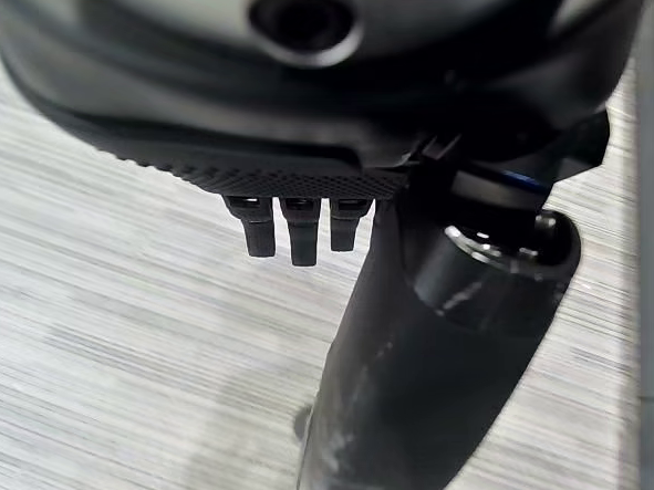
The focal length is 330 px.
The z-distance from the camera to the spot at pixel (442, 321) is 73 mm.
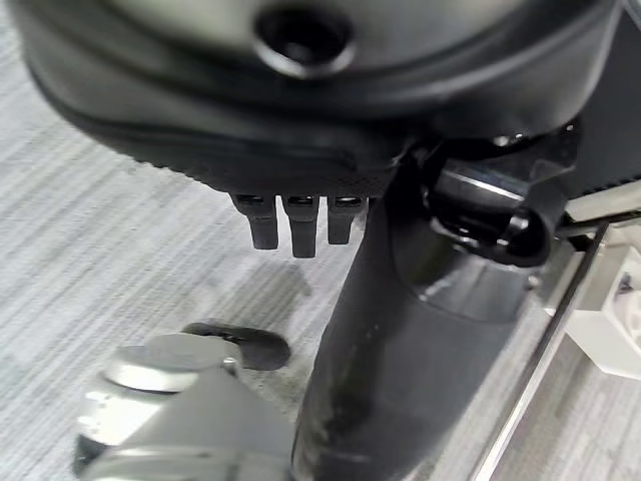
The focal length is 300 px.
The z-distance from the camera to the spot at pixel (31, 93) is 544 mm.
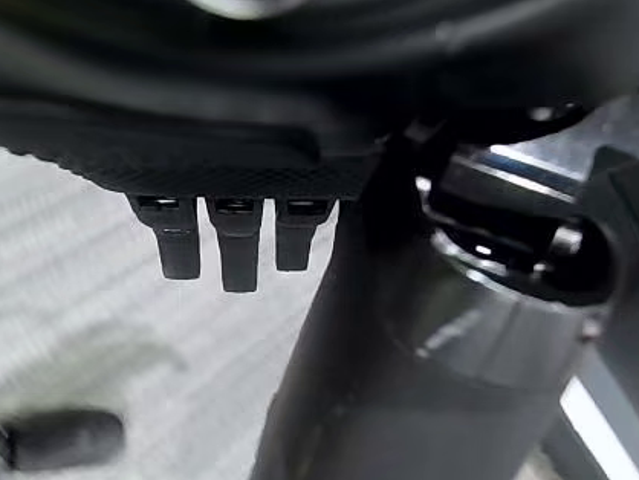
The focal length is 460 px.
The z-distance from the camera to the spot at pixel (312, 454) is 95 mm.
